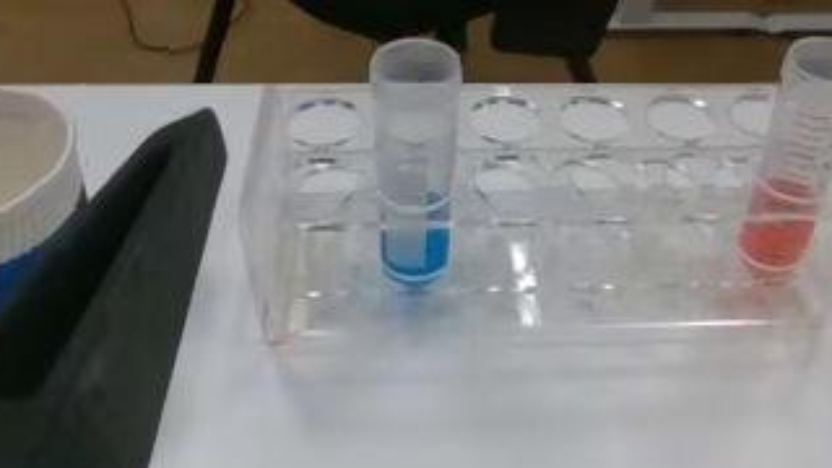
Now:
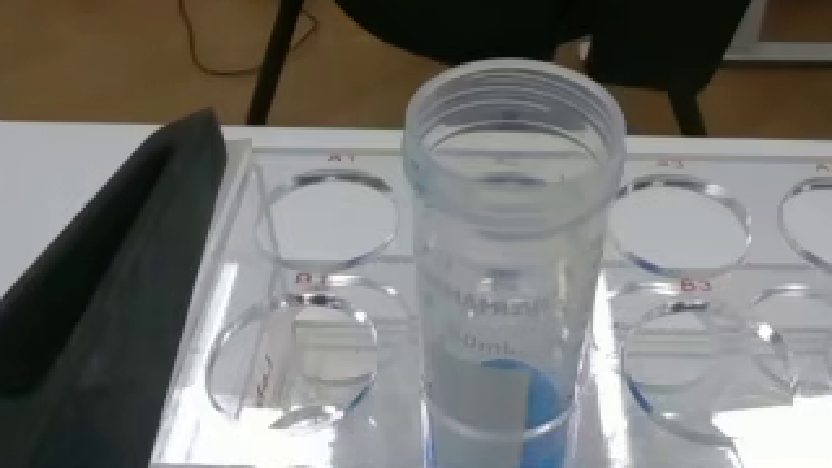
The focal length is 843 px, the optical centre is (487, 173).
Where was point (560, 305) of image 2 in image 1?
[440, 150]
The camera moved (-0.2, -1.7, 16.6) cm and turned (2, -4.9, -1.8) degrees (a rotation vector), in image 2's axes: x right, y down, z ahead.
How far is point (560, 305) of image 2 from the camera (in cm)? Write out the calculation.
Same point in image 1: (440, 150)
Lens distortion: small
With the camera's turn undone = (440, 150) rotated by (-2, 4.9, 1.8) degrees = (512, 179)
Shift in y = 179 - 305 = -126 px
Pixels from centre = 179 - 173 = 6 px
Depth = (focal length * move down - pixels from centre * move ahead) / shift = (843 * (-1.7) - 6 * 16.6) / (-126) = (-1433.1 - 99.6) / (-126) = -1532.7 / (-126) = 12.2 cm
